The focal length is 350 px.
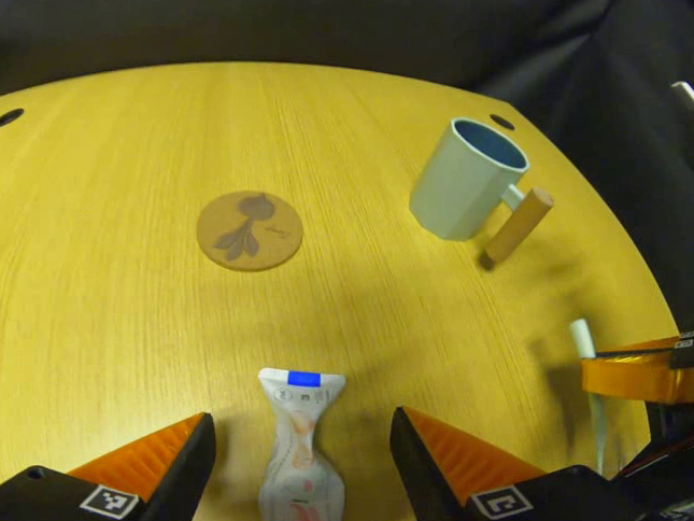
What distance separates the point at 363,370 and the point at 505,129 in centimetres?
59.8

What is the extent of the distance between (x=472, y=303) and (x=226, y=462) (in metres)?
0.239

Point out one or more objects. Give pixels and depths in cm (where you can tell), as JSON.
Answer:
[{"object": "white toothpaste tube", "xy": [300, 480], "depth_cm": 14.2}, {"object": "cup", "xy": [466, 178], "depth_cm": 26.6}, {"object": "toothbrush", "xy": [581, 333]}, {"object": "round cork coaster", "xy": [249, 230], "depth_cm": 26.6}, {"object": "yellow wooden desk", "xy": [47, 292], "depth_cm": 18.3}]

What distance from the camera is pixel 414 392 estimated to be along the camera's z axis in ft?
0.721

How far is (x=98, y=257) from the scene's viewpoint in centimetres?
21.4

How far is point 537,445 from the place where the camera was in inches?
8.28

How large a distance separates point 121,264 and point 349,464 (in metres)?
0.226

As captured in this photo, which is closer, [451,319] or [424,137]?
[451,319]

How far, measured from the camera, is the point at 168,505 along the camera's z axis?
0.068 m

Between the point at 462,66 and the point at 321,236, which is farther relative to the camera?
the point at 462,66

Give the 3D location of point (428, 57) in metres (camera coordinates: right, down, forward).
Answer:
(0.175, -0.457, 0.561)

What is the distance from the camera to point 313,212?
30.4cm

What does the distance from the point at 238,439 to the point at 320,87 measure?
53.2cm

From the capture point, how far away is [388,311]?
0.848 feet

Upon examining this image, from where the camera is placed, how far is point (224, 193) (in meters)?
0.290

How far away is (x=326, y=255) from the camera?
27.6 cm

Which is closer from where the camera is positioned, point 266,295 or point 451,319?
point 266,295

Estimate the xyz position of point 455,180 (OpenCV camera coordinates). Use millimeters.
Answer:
(93, -77, 275)
